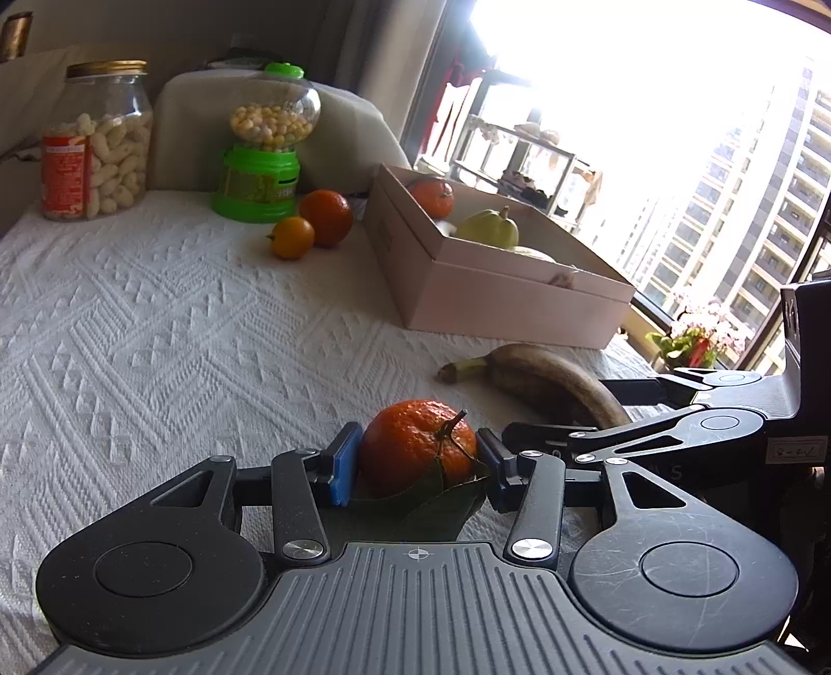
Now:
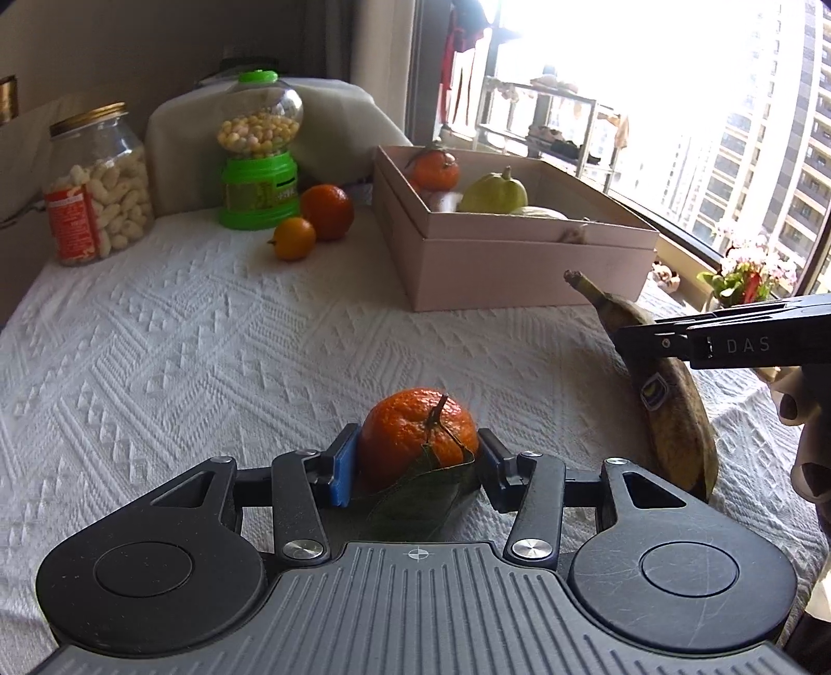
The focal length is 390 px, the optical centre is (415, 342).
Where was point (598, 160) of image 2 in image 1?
[565, 212]
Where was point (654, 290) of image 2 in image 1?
[620, 341]
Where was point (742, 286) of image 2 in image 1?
[690, 349]
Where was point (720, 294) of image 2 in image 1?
[666, 355]
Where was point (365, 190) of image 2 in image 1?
[356, 205]
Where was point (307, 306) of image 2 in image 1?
[304, 306]
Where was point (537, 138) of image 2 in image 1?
[509, 183]
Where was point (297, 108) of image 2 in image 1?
[316, 109]
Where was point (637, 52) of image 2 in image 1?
[623, 114]
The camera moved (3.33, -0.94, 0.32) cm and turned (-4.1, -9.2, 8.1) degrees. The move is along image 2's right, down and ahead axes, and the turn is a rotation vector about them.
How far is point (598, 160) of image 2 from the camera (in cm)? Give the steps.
Same point in image 1: (565, 212)
Lens distortion: too large to triangulate
Depth ≈ 174.7 cm
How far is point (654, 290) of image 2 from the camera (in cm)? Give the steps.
Same point in image 1: (620, 341)
Lens distortion: too large to triangulate
Depth ≈ 32.4 cm
